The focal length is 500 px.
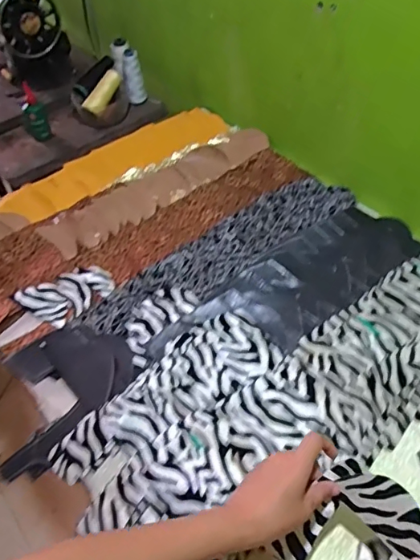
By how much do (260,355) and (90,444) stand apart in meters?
0.239

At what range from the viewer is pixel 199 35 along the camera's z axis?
1.007 metres

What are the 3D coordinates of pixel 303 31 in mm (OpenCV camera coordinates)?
(147, -390, 784)

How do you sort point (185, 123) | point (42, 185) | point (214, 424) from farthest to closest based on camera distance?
point (185, 123) > point (42, 185) > point (214, 424)

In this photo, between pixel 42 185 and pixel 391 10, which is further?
pixel 42 185

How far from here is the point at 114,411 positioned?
624 millimetres

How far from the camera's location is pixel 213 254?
80.1 cm

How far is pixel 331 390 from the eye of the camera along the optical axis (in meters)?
0.628

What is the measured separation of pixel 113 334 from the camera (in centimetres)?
71.8

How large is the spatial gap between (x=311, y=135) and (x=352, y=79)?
0.530 feet

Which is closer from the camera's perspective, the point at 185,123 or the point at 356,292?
the point at 356,292

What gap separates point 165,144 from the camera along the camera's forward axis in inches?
40.53

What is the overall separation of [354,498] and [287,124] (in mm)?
668

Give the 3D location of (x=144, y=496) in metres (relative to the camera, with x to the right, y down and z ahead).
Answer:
(-0.072, 0.239, 0.561)

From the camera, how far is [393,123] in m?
0.760

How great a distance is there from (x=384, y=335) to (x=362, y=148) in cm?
32.3

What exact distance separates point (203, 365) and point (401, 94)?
1.584ft

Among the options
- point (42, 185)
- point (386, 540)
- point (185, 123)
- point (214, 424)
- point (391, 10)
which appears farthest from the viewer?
point (185, 123)

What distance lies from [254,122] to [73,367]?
600mm

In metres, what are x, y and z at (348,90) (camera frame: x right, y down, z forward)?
(0.211, -0.291, 0.767)

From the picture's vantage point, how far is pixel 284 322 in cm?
69.8

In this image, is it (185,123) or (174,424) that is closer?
(174,424)

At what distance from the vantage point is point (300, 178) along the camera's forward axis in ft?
3.014
